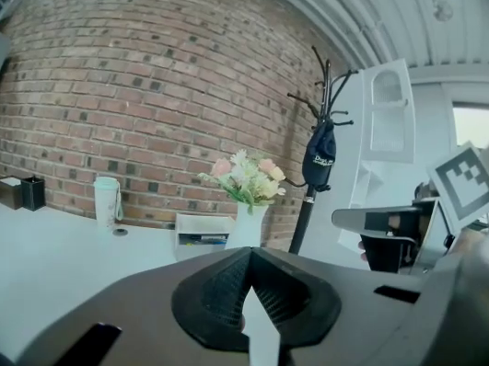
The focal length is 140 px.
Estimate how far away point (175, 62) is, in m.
0.454
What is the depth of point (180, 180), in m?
0.564
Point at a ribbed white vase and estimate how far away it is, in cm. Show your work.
Position in the image: (246, 234)
Opposite edges: (234, 224), (260, 229)
Span in pixels = sqrt((260 - 234)^2 + (229 - 224)^2) = 26 px
Real span ≈ 6.7 cm
Depth = focal length * real span / span in pixels = 140 * 6.7 / 26 = 36.1 cm
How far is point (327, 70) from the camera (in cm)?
56.1
